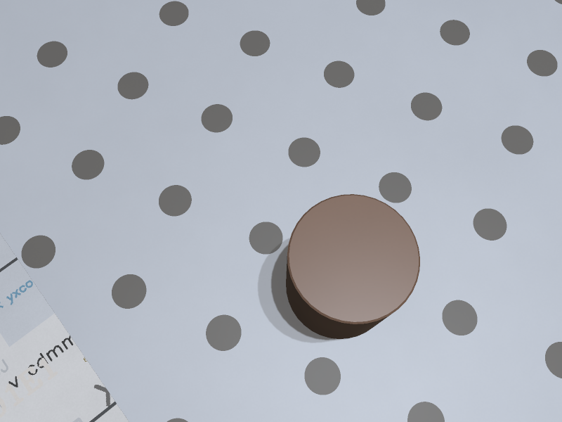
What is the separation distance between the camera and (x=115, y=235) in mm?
265

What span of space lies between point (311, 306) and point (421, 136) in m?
0.12

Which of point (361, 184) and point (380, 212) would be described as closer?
point (380, 212)

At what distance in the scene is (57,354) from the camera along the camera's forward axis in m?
0.25

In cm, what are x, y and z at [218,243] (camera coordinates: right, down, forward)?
(-2.9, 1.5, 26.4)

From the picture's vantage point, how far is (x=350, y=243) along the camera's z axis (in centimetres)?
20.5

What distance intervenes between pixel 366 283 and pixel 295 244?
0.03m

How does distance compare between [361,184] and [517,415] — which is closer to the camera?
[517,415]

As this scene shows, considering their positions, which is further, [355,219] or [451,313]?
[451,313]

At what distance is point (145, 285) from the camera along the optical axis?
25.8 cm

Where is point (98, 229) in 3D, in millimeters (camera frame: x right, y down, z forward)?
(-85, 9, 266)

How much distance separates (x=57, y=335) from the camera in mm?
251

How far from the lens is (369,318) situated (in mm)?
197

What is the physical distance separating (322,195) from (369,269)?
75mm

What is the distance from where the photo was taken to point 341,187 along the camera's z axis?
272mm

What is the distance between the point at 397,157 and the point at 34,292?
7.11 inches

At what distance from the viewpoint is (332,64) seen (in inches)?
11.54
